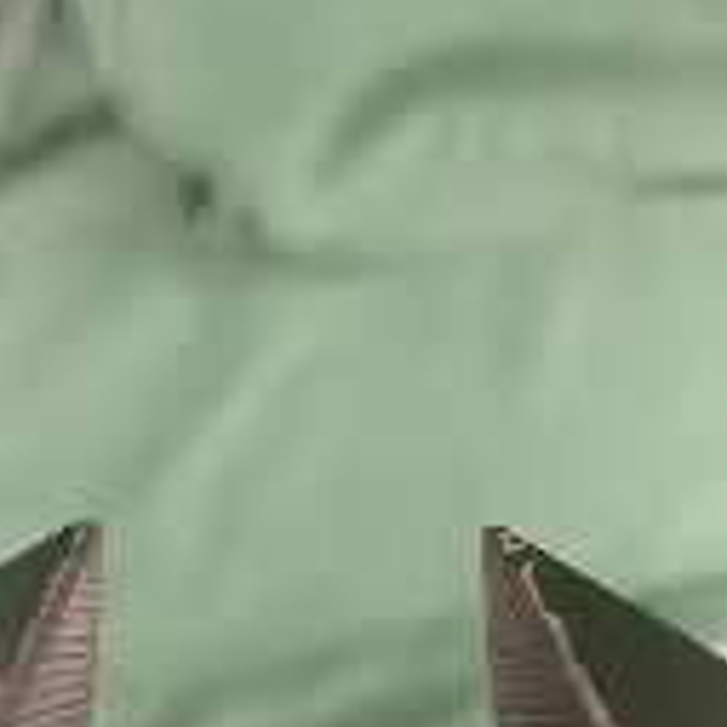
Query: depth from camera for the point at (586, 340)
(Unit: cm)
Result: ~34.7 cm.
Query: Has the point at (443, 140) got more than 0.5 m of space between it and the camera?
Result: Nope.
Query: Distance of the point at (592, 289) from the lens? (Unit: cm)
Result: ~33.7 cm.
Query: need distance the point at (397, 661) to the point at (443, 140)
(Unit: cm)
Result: ~16.0 cm.
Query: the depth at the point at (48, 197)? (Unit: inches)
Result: ~9.7 in.
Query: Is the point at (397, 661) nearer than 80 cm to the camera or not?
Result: Yep.
